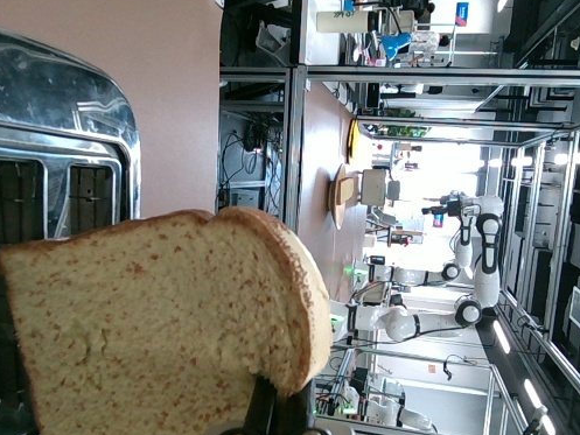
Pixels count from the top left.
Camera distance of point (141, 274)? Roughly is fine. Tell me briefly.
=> 0.16 metres.
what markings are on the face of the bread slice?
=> small brown speckles
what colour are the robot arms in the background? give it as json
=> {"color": "white"}
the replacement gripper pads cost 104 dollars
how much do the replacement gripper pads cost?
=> 104 dollars
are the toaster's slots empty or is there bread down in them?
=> the visible ones look empty
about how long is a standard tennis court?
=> a standard tennis court is about 23.8 metres long.
